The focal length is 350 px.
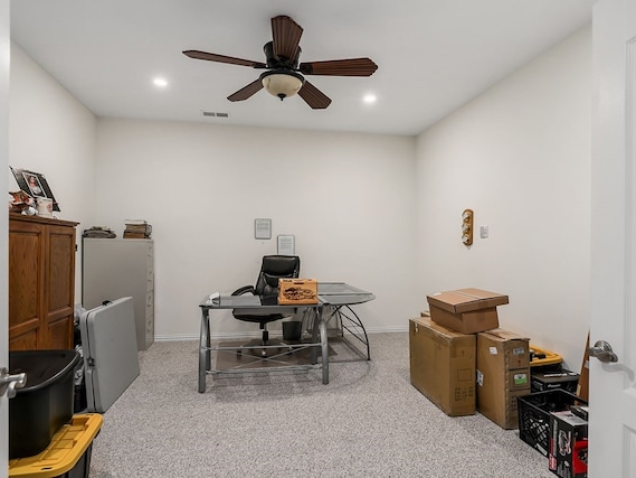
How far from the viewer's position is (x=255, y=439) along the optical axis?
2261 mm

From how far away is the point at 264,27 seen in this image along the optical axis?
2.61m

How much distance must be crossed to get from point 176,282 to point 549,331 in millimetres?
4148

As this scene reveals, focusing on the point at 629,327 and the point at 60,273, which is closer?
the point at 629,327

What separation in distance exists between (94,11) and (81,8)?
8cm

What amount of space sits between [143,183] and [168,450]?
11.1ft

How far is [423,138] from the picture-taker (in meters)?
5.00

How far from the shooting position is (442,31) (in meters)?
2.66

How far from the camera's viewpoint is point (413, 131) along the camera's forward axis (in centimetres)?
500

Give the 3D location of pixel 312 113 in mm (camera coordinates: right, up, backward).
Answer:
(-70, 1548, -4288)

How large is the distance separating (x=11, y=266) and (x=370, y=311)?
13.5 ft

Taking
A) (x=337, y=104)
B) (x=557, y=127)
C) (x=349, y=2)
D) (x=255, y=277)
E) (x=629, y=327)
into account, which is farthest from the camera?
(x=255, y=277)

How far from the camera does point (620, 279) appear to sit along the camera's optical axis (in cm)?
104

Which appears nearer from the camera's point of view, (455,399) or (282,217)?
(455,399)

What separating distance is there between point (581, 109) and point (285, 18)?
2.24 metres

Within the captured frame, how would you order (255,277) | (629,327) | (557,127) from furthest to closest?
(255,277) > (557,127) > (629,327)

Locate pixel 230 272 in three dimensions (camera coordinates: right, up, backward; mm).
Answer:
(-1185, -455, -4705)

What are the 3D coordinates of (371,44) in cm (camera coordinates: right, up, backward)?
(44, 159, -284)

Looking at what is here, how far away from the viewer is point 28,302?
2.13m

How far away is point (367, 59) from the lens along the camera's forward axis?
94.5 inches

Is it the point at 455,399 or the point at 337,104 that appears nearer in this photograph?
the point at 455,399

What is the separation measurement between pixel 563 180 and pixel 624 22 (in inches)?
78.9

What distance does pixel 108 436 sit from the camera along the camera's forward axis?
227 cm
